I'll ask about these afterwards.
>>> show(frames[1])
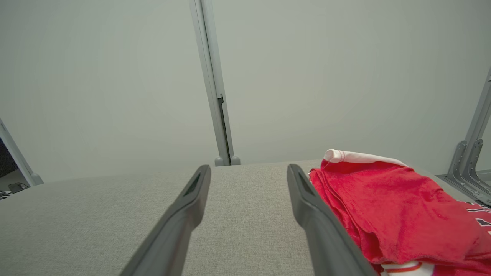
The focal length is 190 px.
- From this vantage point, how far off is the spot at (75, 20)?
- 63.3 centimetres
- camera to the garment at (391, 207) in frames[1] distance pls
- 20.3 centimetres
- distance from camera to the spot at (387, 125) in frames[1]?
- 71.7 centimetres
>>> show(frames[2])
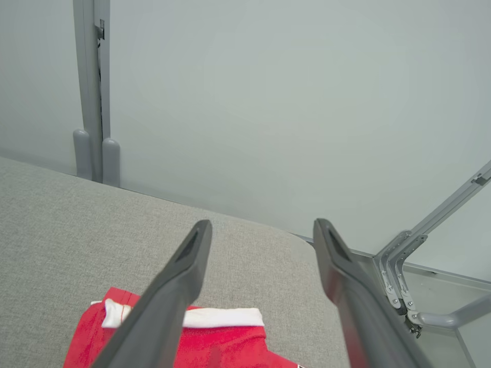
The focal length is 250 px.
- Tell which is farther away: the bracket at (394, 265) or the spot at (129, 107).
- the bracket at (394, 265)
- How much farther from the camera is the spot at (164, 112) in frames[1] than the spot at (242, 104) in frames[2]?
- 15.7 centimetres
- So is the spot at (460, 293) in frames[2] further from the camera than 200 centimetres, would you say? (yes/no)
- no
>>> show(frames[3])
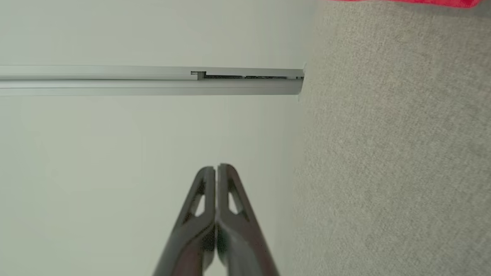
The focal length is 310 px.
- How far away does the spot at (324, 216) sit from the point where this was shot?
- 31.2 centimetres
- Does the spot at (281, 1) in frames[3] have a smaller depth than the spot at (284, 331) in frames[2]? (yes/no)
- no
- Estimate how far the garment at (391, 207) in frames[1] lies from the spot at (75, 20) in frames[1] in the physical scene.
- 102.6 centimetres
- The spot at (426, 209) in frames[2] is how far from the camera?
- 74.7 centimetres
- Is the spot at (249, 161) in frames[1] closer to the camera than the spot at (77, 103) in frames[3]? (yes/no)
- no
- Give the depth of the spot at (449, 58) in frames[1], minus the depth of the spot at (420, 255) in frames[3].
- 42.4 centimetres
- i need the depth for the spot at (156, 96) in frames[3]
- 71.4 centimetres
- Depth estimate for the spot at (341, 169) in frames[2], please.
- 68.4 centimetres
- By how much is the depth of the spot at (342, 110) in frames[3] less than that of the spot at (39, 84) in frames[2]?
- 30.3 centimetres
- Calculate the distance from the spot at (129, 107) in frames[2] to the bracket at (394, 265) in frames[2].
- 101.4 centimetres
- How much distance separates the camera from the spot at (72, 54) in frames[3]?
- 64.8 centimetres
